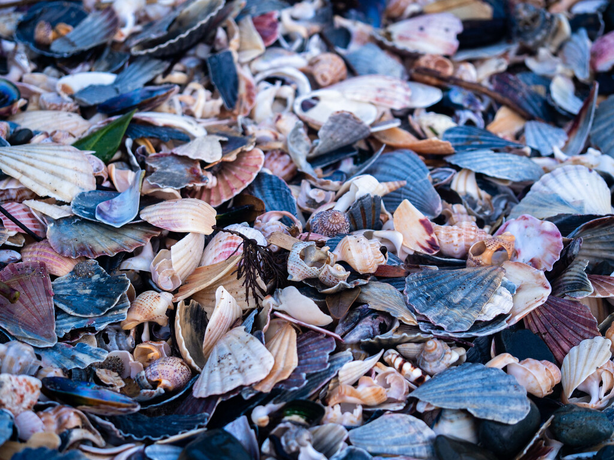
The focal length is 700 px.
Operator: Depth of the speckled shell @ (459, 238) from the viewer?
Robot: 14.0 inches
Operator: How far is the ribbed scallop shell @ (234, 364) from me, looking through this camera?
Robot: 11.8 inches
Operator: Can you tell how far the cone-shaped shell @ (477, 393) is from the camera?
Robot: 11.6 inches
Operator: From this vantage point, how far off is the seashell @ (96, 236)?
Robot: 13.3 inches
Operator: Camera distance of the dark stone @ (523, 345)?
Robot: 12.7 inches
